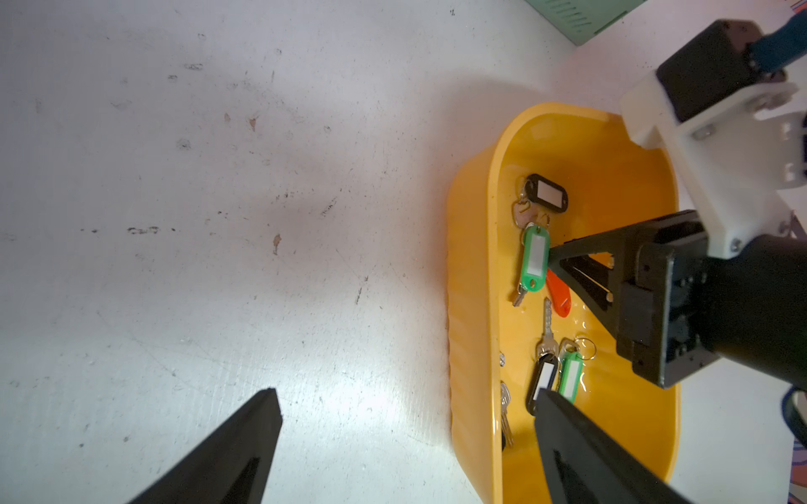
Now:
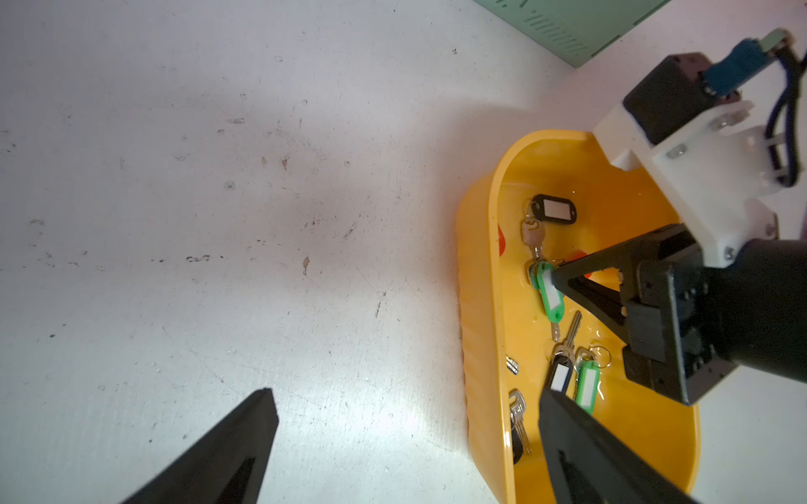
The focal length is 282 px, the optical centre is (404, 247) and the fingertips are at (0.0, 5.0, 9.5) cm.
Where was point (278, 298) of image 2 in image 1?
[242, 280]
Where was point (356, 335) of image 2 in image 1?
[333, 324]
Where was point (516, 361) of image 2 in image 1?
[502, 352]
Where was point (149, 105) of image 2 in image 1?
[77, 34]
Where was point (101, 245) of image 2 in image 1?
[12, 209]
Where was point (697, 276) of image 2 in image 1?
[698, 265]
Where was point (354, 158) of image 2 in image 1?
[336, 123]
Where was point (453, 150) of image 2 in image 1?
[447, 123]
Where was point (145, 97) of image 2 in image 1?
[71, 23]
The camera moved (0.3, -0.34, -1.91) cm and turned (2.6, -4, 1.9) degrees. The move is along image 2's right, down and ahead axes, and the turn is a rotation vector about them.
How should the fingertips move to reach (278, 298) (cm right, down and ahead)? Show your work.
In image 1: (242, 280)
Lens distortion: small
Corrected for the turn = (242, 280) rotated by (-2.6, 4, -1.9) degrees = (268, 297)
Disparity in x = 268 - 278 = -10 px
Pixels from centre = 268 - 404 = -136 px
Depth = (focal length * move right - pixels from centre * move ahead) / disparity = (282 * 0.3 - (-136) * (-1.91)) / (-10) = (84.6 - 259.76) / (-10) = -175.16 / (-10) = 17.5 cm
Right of the camera ≈ -7.8 cm
Down from the camera ≈ 3.0 cm
Offset = (right, down, depth) - fingertips = (-7.8, 3.0, 17.5) - (0.0, 5.0, 9.5) = (-7.8, -2.0, 8.0) cm
If I closed now, would that point be between the fingertips? no
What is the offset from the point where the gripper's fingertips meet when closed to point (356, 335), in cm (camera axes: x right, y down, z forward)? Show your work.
In image 1: (333, 324)
Lens distortion: small
Corrected for the turn = (333, 324) rotated by (-2.6, 4, -1.9) degrees = (356, 339)
Disparity in y = 339 - 335 = 4 px, too small to triangulate
Depth ≈ 19.1 cm
Right of the camera ≈ -3.3 cm
Down from the camera ≈ 5.6 cm
Offset = (right, down, depth) - fingertips = (-3.3, 5.6, 19.1) - (0.0, 5.0, 9.5) = (-3.3, 0.6, 9.6) cm
If I closed now, would that point be between the fingertips? no
